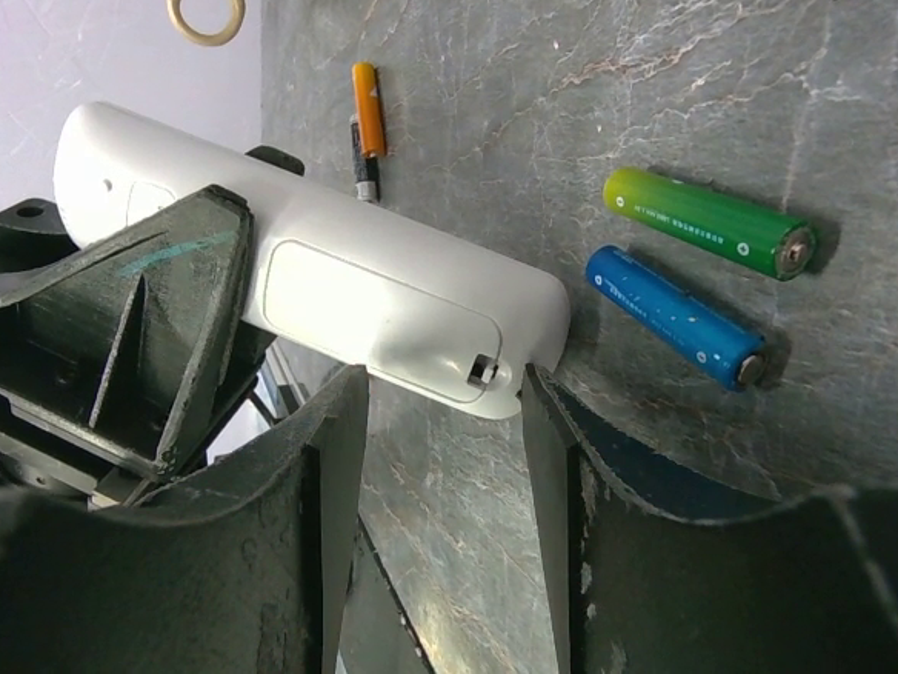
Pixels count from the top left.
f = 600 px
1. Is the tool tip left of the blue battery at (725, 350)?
Yes
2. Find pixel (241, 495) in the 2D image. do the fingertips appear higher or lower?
Higher
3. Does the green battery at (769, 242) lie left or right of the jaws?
right
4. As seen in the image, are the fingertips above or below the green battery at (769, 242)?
Below
